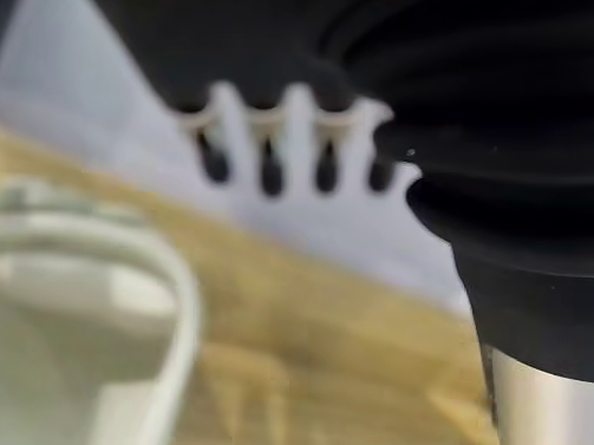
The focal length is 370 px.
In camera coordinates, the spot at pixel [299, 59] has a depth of 0.09 meters.
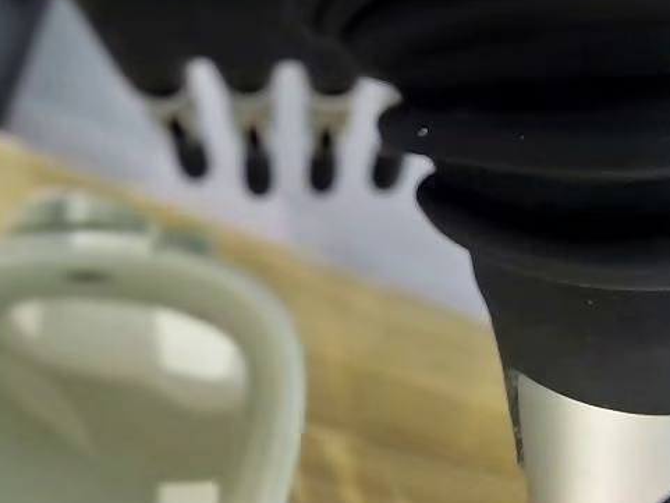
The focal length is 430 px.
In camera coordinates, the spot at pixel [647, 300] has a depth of 0.07 meters.
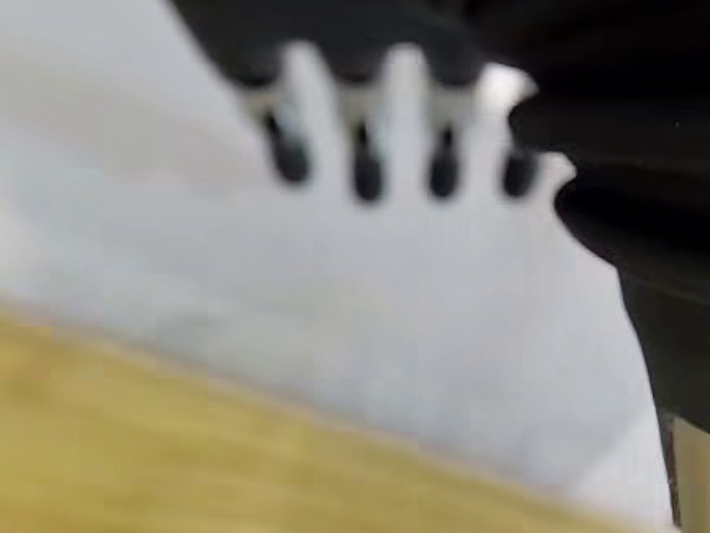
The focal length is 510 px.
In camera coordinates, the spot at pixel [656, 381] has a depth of 0.09 meters.
